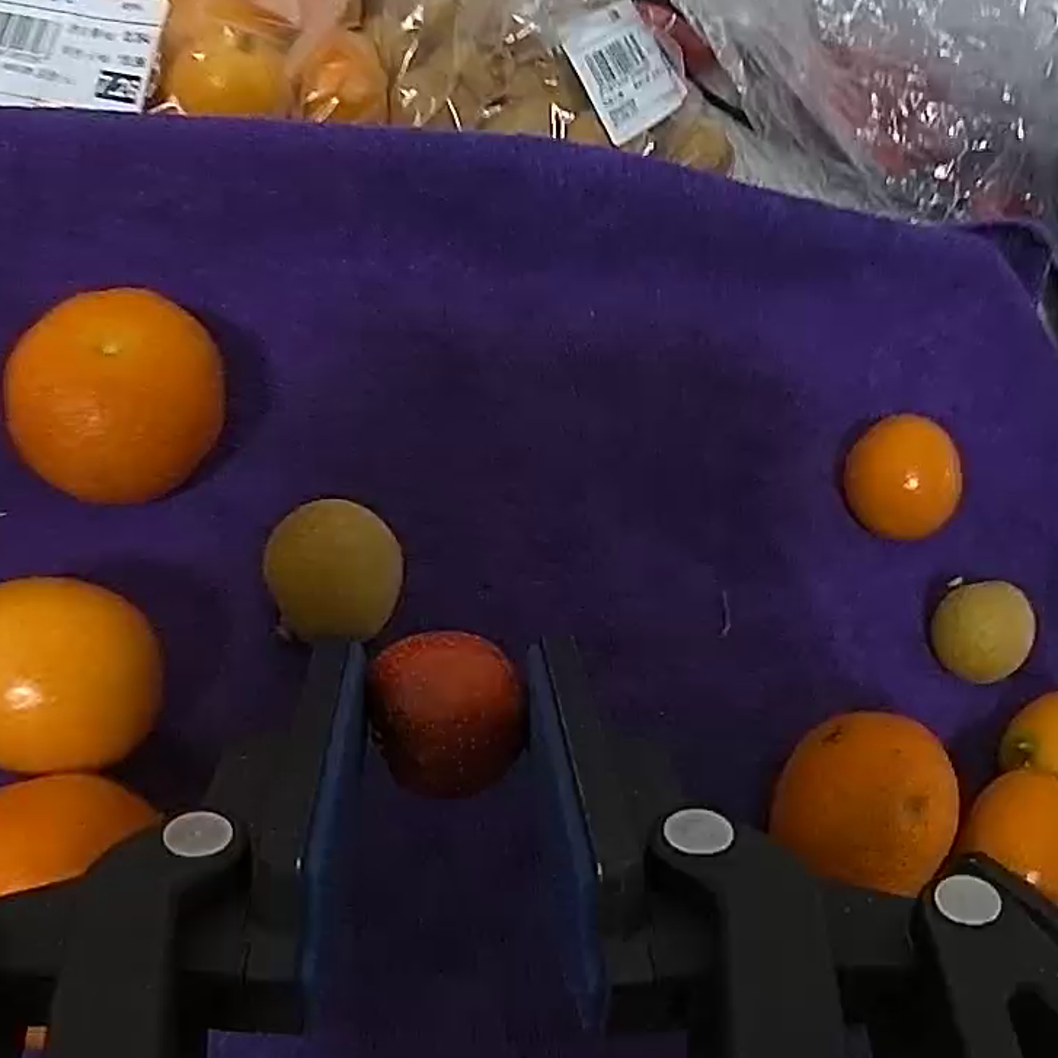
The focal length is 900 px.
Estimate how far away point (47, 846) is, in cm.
10.0
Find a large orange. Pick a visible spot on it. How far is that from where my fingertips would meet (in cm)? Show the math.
Where the fingertips would meet: pixel (439, 667), depth ≈ 13.1 cm
Large orange: pixel (112, 387), depth ≈ 14.5 cm
Forward = object depth - fingertip depth = 14.5 - 13.1 = 1.4 cm
Right of the fingertips ≈ -5.5 cm
Down from the fingertips ≈ -4.3 cm
Straight-line distance = sqrt(forward^2 + right^2 + down^2) = sqrt(1.4^2 + (-5.5)^2 + (-4.3)^2) = 7.1 cm
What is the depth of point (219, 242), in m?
0.19
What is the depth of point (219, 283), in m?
0.19
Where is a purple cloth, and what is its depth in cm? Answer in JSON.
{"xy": [598, 380], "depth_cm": 21.2}
